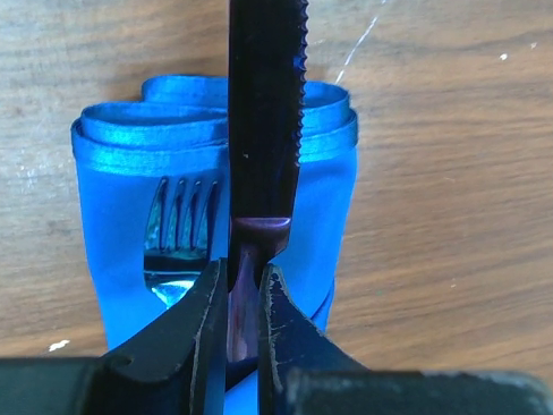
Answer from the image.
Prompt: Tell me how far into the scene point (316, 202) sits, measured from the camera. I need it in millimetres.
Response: 150

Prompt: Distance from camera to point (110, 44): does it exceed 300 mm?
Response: no

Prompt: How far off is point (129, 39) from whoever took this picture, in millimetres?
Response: 138

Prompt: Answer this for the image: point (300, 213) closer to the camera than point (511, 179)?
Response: yes

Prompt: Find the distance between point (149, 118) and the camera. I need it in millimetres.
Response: 132

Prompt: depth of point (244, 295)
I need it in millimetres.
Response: 137

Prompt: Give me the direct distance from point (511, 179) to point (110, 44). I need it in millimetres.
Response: 164

